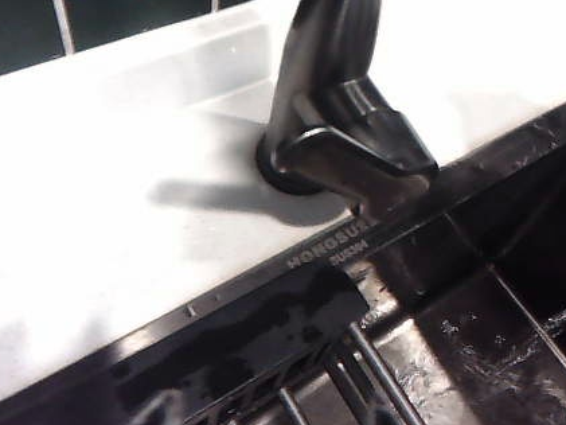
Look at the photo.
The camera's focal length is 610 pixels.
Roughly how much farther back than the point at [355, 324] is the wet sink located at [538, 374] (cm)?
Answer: around 20.8 centimeters
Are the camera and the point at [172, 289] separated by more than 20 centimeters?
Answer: yes
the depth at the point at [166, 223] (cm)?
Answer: around 32.4 centimeters
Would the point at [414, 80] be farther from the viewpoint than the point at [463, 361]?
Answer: no
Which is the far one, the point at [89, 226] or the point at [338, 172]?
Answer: the point at [89, 226]
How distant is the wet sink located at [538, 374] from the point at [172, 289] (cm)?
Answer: around 36.2 centimeters
